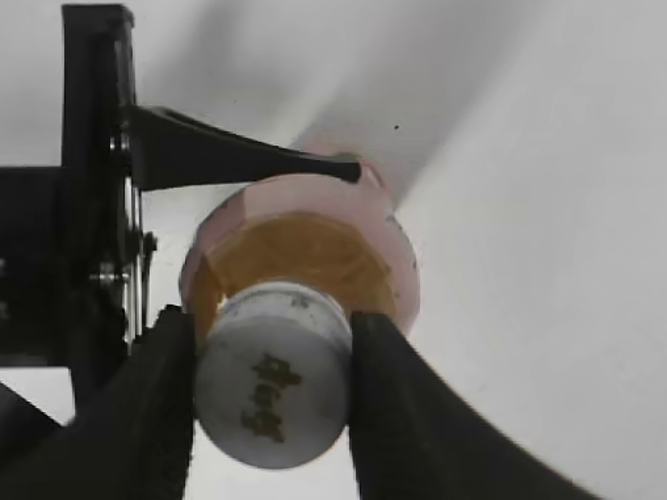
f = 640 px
<question>what sideways move puts the gripper in line with the white cap seen at (271, 373)? (Unit: cm)</question>
<answer>0.1 left</answer>
<question>Give the depth of the white cap seen at (271, 373) relative to the camera. (Unit: cm)</question>
<answer>10.4</answer>
